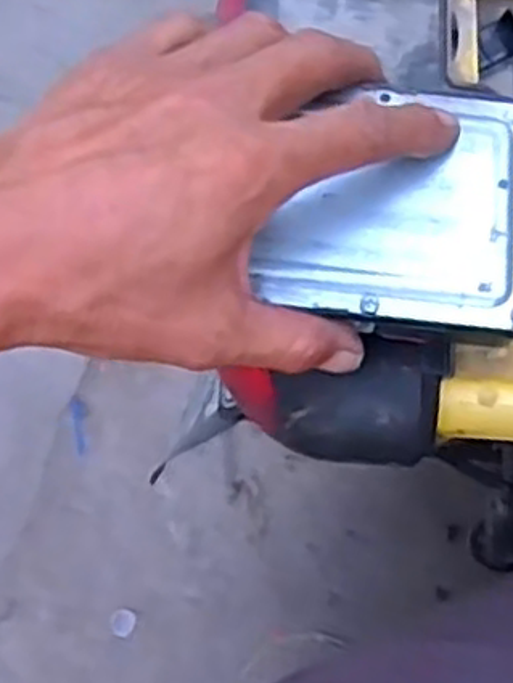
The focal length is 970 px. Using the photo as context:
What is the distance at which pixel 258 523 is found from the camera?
0.939 m

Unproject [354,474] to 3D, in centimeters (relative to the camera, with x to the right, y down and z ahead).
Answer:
(9.3, 12.5, 94.0)

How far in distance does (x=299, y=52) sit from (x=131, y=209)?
8.7 cm

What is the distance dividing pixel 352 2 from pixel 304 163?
0.150 meters

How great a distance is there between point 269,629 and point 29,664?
8.50 inches

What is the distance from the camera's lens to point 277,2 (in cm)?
41.5

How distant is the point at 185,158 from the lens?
28.7 centimetres

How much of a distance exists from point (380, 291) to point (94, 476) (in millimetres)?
662

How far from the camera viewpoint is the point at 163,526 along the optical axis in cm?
93.9

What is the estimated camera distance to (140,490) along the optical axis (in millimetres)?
946

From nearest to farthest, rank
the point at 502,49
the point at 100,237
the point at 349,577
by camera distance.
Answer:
the point at 100,237
the point at 502,49
the point at 349,577

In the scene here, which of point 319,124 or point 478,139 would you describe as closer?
point 319,124

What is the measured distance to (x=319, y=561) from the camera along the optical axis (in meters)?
0.924

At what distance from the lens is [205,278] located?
0.297m

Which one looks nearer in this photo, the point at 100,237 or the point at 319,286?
the point at 100,237

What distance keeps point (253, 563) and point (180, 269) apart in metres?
0.677

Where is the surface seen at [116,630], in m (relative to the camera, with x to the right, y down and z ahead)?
(-0.126, 0.259, 0.916)

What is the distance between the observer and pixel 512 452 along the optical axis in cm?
74.3

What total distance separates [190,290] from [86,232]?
0.036 meters

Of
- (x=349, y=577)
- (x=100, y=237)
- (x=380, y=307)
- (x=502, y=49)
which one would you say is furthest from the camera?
(x=349, y=577)

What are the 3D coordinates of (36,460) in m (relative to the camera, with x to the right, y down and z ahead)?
(-0.210, 0.112, 0.952)

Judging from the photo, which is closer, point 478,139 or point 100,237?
point 100,237

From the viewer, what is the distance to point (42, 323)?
0.945ft
